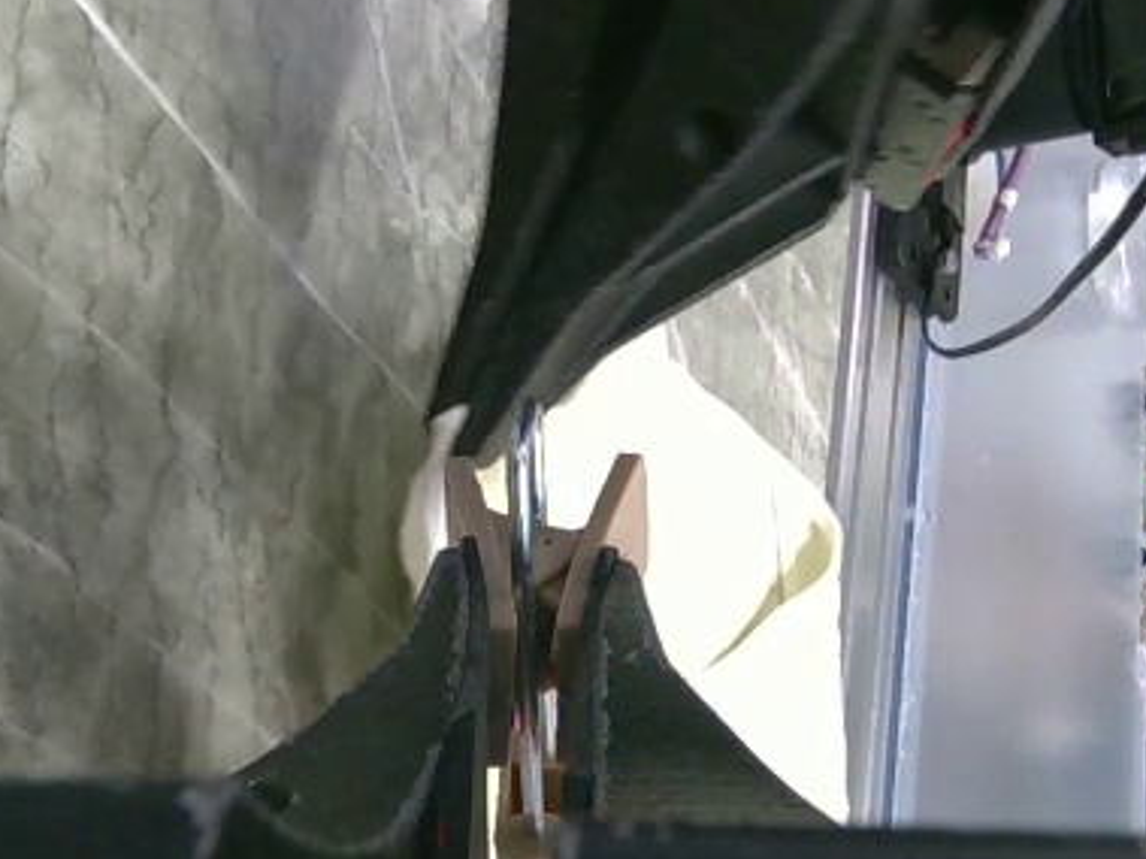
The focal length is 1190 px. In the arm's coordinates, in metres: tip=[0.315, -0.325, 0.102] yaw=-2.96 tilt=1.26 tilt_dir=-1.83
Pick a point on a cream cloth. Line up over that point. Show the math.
Cream cloth: pixel (745, 573)
Where the gripper would land: (152, 589)
Offset right in the image ~ 0.207 m
Offset up in the image ~ 0.012 m
Image right, in the arm's axes = (cos(yaw), sin(yaw)) = (cos(-2.96), sin(-2.96)) = (-0.984, -0.181)
Image up, in the arm's axes = (-sin(yaw), cos(yaw)) = (0.181, -0.984)
Move = offset right * image right + offset up * image up = 0.207 * (-0.984, -0.181) + 0.012 * (0.181, -0.984) = (-0.202, -0.049) m
New position = tip + move = (0.315, -0.325) + (-0.202, -0.049) = (0.113, -0.374) m
Length of the move = sqrt((-0.202)**2 + (-0.049)**2) = 0.208 m
Lined up to begin with (within 0.02 m)? 0.208 >= 0.02, so no
